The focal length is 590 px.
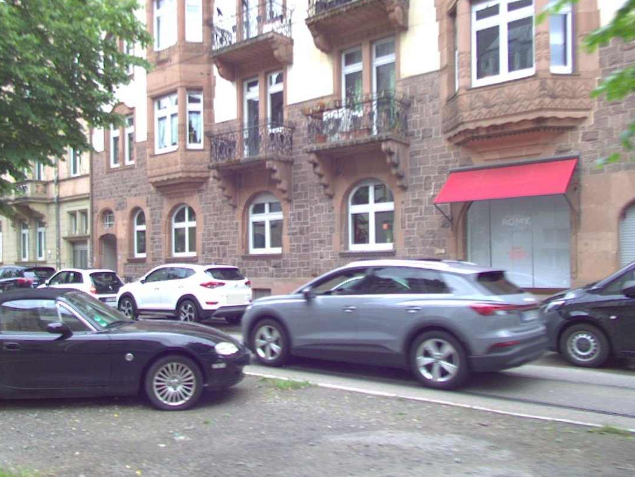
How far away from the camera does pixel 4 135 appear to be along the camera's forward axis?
9.03 metres

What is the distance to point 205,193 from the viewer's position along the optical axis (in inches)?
822

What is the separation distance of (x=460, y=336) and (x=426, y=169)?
29.9 ft

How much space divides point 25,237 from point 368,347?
84.1 ft

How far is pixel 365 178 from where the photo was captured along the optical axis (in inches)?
678

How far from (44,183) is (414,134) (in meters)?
18.7

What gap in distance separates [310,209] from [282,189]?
3.52 ft

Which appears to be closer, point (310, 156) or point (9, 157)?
point (9, 157)

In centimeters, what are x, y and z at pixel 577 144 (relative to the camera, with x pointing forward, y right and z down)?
(1385, 573, -200)

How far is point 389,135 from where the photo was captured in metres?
15.4

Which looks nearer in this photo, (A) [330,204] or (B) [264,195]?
(A) [330,204]

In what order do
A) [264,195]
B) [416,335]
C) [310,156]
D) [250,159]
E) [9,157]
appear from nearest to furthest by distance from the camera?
[416,335], [9,157], [310,156], [250,159], [264,195]

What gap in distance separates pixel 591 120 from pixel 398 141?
442 cm

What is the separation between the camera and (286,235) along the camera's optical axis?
22.3 meters

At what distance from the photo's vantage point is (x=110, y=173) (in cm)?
2419

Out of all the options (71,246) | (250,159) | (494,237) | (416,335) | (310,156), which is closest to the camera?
(416,335)

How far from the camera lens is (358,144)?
1628 cm

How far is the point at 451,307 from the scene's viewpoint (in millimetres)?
7319

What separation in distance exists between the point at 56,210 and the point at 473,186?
1992 cm

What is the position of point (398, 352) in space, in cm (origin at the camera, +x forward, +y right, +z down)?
(774, 103, 144)

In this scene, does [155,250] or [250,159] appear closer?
[250,159]

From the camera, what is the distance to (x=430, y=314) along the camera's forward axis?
24.7 ft

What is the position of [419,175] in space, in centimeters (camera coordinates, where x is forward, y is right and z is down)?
(1604, 263, -161)
